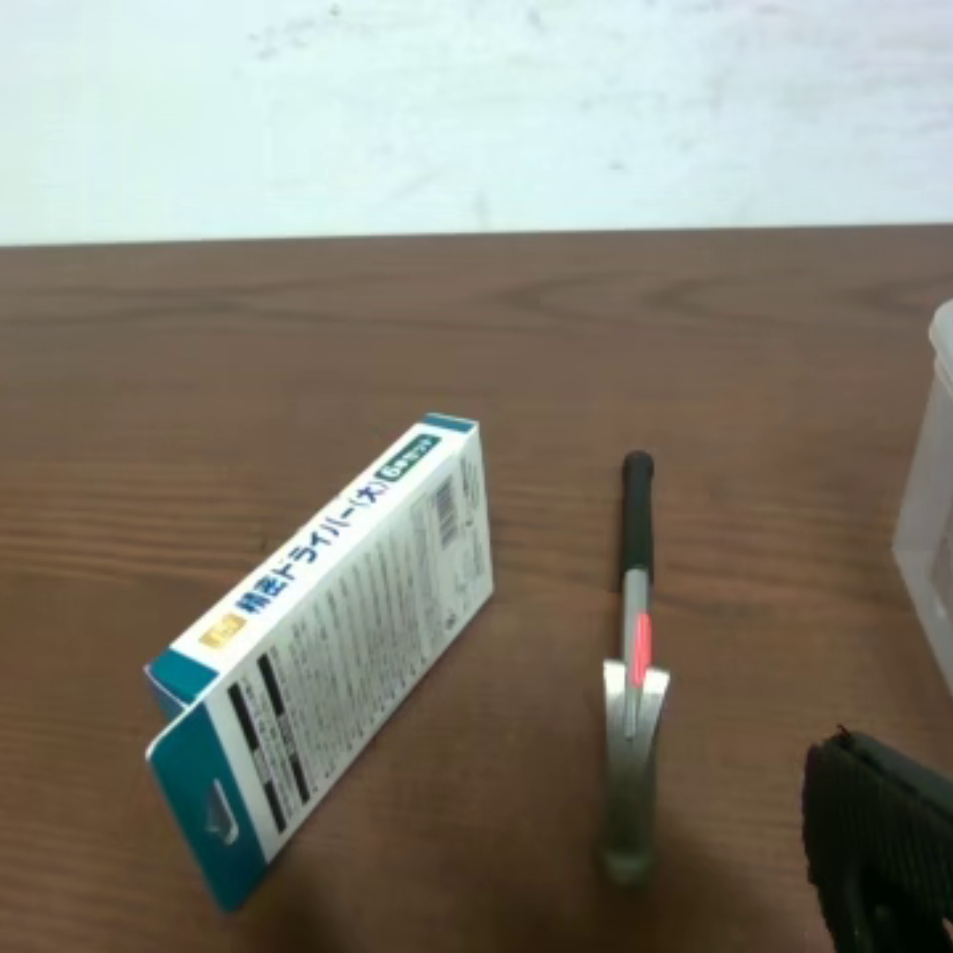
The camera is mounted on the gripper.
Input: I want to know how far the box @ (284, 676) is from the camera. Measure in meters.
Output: approx. 0.230 meters
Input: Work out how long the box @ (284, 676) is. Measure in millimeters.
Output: approx. 145 millimeters
